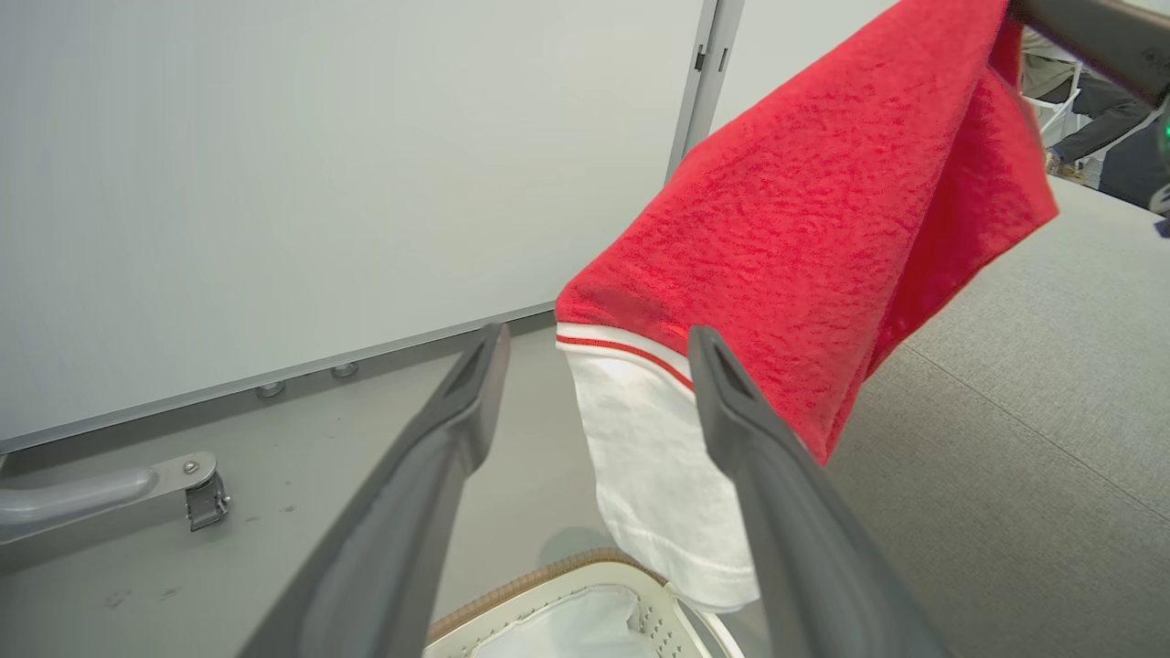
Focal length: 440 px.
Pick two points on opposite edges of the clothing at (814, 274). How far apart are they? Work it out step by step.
True size: about 13.0 cm
Edges: (678, 169), (900, 341)
Size in the image = sqrt((900 - 678)^2 + (341 - 169)^2) = 281 px
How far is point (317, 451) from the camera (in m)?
0.594
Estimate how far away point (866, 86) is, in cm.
17.3
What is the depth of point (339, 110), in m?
0.468
